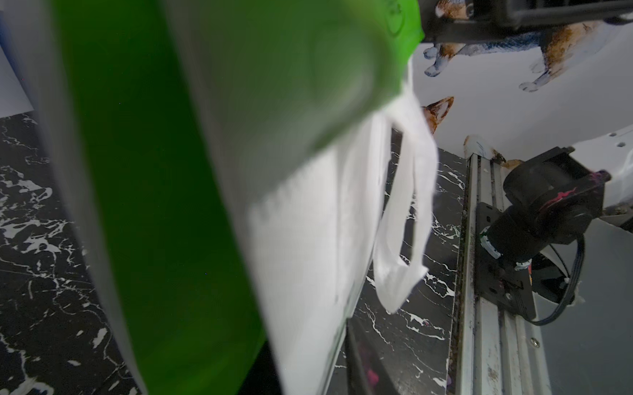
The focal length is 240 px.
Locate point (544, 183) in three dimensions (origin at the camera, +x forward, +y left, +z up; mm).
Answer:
(280, -268, 16)

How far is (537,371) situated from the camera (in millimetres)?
264

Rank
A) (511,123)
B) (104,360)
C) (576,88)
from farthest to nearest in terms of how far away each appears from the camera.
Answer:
1. (511,123)
2. (576,88)
3. (104,360)

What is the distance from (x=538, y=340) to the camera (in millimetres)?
288

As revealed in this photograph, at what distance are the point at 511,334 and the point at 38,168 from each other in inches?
24.95

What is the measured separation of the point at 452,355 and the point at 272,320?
0.28 m

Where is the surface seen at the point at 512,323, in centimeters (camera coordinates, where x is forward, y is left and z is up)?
(29.8, -24.4, -14.6)

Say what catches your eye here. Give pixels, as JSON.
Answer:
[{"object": "bag", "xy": [212, 163]}]

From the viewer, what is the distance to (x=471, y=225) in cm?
41.0

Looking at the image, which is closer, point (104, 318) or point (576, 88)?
point (104, 318)

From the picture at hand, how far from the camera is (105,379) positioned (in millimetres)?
196

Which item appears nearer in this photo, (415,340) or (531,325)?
(415,340)

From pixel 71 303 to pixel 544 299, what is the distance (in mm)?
553

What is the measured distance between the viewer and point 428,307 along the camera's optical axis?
0.29 meters

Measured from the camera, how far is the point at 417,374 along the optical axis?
0.789 ft

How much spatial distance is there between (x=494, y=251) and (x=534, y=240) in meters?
0.05

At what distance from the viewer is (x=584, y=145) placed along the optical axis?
11.23 inches

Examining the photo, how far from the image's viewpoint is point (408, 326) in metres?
0.27
